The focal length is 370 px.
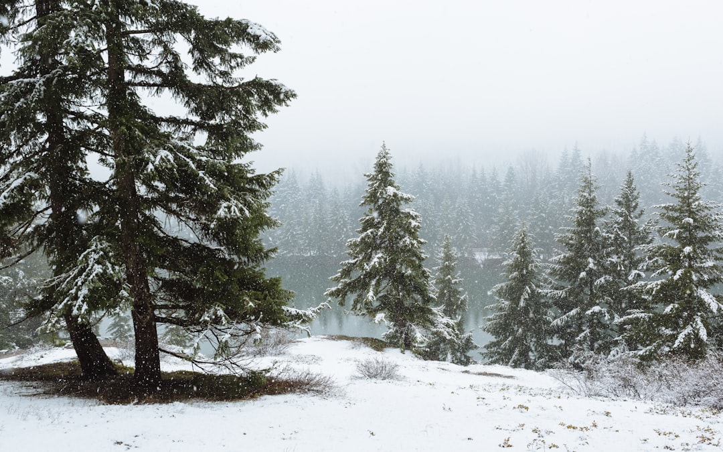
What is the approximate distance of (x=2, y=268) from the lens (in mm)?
8188

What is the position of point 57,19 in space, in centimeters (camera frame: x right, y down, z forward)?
(-517, -352, 632)

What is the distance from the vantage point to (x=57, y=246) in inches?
338

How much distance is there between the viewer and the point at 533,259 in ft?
80.5

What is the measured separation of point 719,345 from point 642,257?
204 inches

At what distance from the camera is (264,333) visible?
63.5 ft

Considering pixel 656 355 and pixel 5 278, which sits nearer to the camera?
pixel 656 355

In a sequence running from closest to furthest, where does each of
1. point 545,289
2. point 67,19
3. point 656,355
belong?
point 67,19 < point 656,355 < point 545,289

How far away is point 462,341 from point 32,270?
3656 centimetres

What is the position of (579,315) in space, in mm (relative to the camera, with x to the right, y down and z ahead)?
(13012, 5317, 22172)

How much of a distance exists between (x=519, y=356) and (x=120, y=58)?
2566 cm

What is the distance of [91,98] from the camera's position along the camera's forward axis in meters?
8.39

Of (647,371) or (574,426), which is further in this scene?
(647,371)

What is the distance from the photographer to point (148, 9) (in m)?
7.64

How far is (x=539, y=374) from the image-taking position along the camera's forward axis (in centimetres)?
1761

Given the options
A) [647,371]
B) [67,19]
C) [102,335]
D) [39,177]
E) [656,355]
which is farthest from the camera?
[102,335]

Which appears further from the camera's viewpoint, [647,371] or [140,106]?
[647,371]

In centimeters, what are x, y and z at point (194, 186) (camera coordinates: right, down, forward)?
(-371, -88, 825)

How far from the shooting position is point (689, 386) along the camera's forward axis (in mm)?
11172

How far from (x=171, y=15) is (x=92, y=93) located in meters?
2.53

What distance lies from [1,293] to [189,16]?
96.6ft

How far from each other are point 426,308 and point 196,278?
14761mm

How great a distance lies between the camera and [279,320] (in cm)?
883
